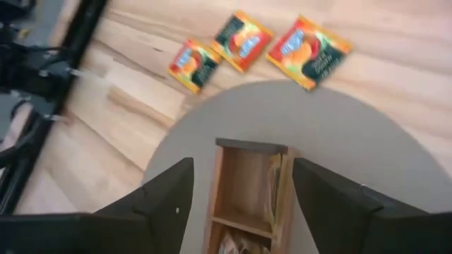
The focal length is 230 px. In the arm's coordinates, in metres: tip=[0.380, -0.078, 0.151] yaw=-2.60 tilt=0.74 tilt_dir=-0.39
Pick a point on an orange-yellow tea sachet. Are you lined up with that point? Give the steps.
Orange-yellow tea sachet: pixel (309, 50)
Spot straight below the gripper: (305, 173)
Error right in the image ≈ 0.015 m
Error up in the image ≈ 0.141 m
Image right, in the arm's axes = (cos(yaw), sin(yaw)) = (cos(-2.60), sin(-2.60)) = (-0.857, -0.516)
Image up, in the arm's axes = (-sin(yaw), cos(yaw)) = (0.516, -0.857)
Move = error right · image right + error up · image up = 0.015 · (-0.857, -0.516) + 0.141 · (0.516, -0.857) = (0.060, -0.129) m
New position = tip + move = (0.380, -0.078) + (0.060, -0.129) = (0.440, -0.207) m
Distance to move = √(0.060² + (-0.129)²) = 0.142 m
Lined up (within 0.02 m)? 0.142 ≥ 0.02, so no
